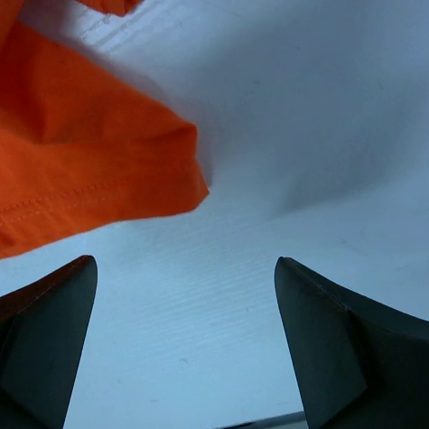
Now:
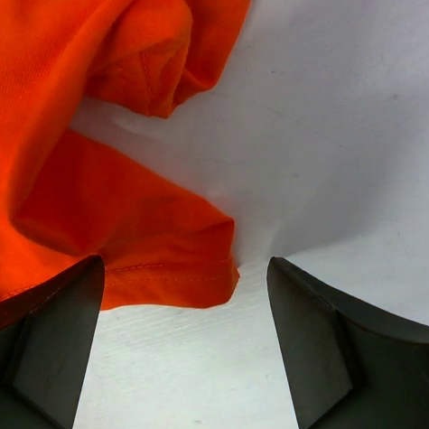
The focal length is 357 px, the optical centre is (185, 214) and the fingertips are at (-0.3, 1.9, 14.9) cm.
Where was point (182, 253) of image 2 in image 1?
[146, 161]
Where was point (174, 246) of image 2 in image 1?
[137, 152]
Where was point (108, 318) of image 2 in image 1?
[87, 241]
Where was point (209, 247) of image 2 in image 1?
[173, 152]
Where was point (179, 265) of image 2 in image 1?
[145, 175]
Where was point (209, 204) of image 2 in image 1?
[169, 110]
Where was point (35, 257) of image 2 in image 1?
[14, 175]
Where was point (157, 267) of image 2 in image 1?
[125, 179]
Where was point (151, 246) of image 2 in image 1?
[115, 152]
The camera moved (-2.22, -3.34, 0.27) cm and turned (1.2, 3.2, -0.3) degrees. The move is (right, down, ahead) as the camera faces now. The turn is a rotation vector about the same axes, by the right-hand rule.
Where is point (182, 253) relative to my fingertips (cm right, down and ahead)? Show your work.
Same point in image 1: (146, 161)
Lens distortion: small
Without the rotation = (146, 161) rotated by (-1.2, -3.2, 0.3) degrees = (126, 168)
Disparity in y = 168 - 253 = -85 px
Pixels from centre = 168 - 214 = -46 px
Depth = (focal length * move down - pixels from centre * move ahead) / disparity = (357 * (-3.34) - (-46) * 0.27) / (-85) = (-1192.38 - (-12.42)) / (-85) = -1179.96 / (-85) = 13.9 cm
Right of the camera = (x - centre x) * depth / focal length = (182 - 185) * 13.9 / 357 = -0.1 cm
Down from the camera = (y - centre y) * depth / focal length = (253 - 214) * 13.9 / 357 = 1.5 cm
Offset = (right, down, depth) - fingertips = (-0.1, 1.5, 13.9) - (-0.3, 1.9, 14.9) = (0.2, -0.4, -1.0) cm
Would the fingertips close on that exact spot? maybe
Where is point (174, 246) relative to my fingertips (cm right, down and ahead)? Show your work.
Same point in image 1: (137, 152)
Lens distortion: small
Without the rotation = (137, 152) rotated by (-1.2, -3.2, 0.3) degrees = (117, 159)
Disparity in y = 159 - 246 = -87 px
Pixels from centre = 159 - 214 = -55 px
Depth = (focal length * move down - pixels from centre * move ahead) / disparity = (357 * (-3.34) - (-55) * 0.27) / (-87) = (-1192.38 - (-14.85)) / (-87) = -1177.53 / (-87) = 13.5 cm
Right of the camera = (x - centre x) * depth / focal length = (174 - 185) * 13.5 / 357 = -0.4 cm
Down from the camera = (y - centre y) * depth / focal length = (246 - 214) * 13.5 / 357 = 1.2 cm
Offset = (right, down, depth) - fingertips = (-0.4, 1.2, 13.5) - (-0.3, 1.9, 14.9) = (-0.1, -0.7, -1.4) cm
Would the fingertips close on that exact spot? maybe
